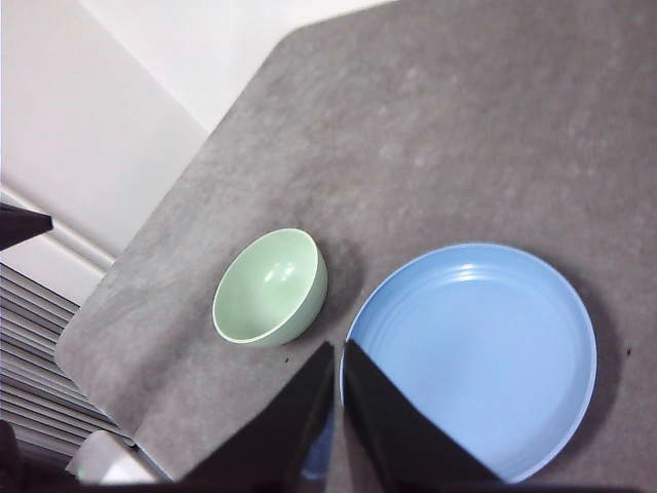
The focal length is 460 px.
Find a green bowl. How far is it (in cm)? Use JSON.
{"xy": [270, 295], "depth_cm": 54.1}
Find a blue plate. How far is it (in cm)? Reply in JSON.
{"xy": [477, 329], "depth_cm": 38.3}
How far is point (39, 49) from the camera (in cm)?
110.6
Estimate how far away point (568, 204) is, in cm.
40.6
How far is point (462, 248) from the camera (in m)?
0.406
